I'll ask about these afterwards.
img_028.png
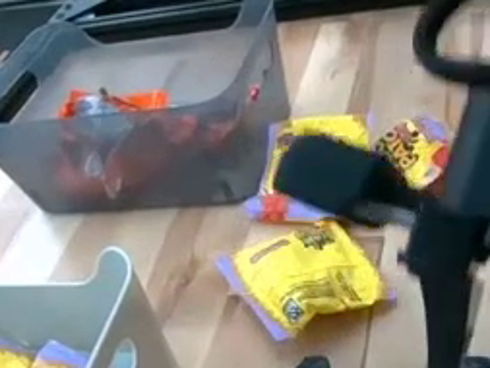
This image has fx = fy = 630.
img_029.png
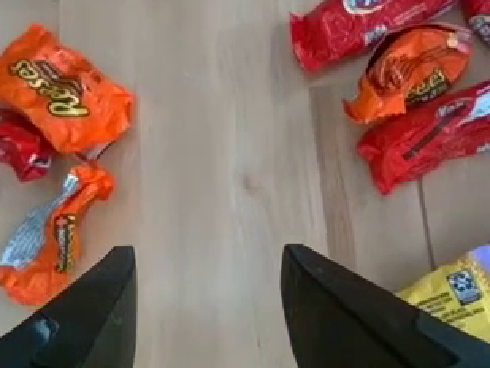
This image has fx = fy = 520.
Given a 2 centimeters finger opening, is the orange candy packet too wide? Yes.
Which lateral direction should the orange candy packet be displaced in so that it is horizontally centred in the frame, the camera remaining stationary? left
